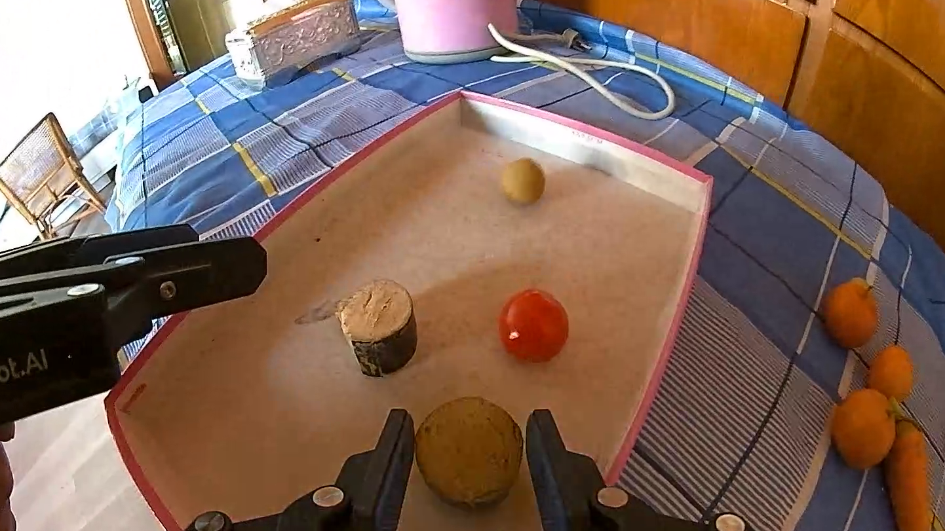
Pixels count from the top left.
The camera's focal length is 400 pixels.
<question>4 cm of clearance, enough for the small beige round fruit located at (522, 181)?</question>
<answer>yes</answer>
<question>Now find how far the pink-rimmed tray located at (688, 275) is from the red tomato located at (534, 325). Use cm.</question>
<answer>8 cm</answer>
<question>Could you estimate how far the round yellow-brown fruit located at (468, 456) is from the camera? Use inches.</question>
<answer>5 in</answer>
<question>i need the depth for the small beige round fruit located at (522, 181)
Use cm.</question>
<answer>21 cm</answer>
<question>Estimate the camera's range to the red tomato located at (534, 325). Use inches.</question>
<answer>6 in</answer>
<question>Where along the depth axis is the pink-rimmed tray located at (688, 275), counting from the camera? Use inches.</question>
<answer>6 in</answer>
